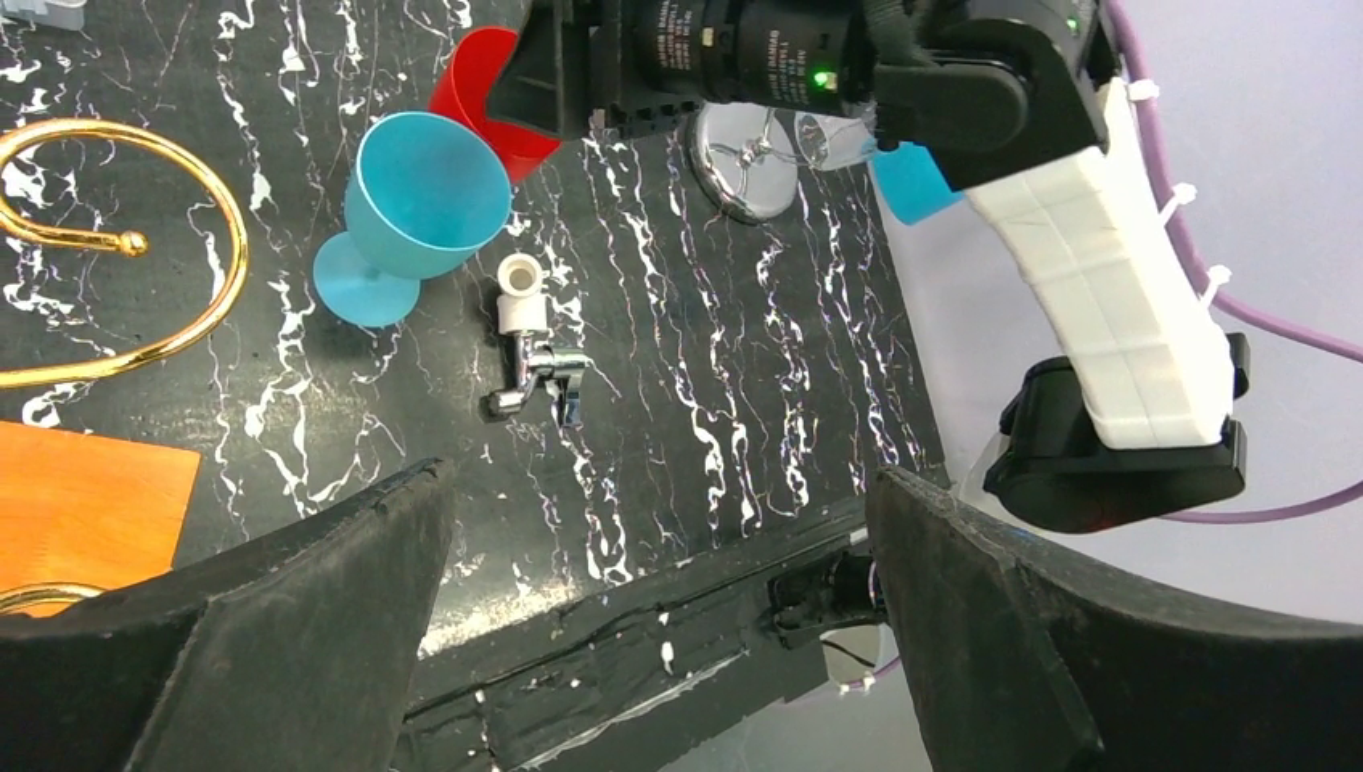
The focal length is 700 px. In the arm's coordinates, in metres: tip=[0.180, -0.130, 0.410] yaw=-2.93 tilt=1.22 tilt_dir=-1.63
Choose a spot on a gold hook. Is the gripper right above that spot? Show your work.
Gold hook: pixel (97, 365)
Going straight down, the gripper lands at: (311, 541)
Gap right in the image ≈ -0.129 m
Gap up in the image ≈ 0.095 m
Image right, in the arm's axes = (cos(yaw), sin(yaw)) = (cos(-2.93), sin(-2.93)) = (-0.978, -0.210)
Image up, in the arm's axes = (-sin(yaw), cos(yaw)) = (0.210, -0.978)
Move = gap right × image right + gap up × image up = -0.129 × (-0.978, -0.210) + 0.095 × (0.210, -0.978) = (0.146, -0.066) m
Goal = tip + move = (0.180, -0.130) + (0.146, -0.066) = (0.326, -0.196) m
Distance to move = √(0.146² + (-0.066)²) = 0.160 m
Lined up (within 0.02 m)? 0.160 ≥ 0.02, so no
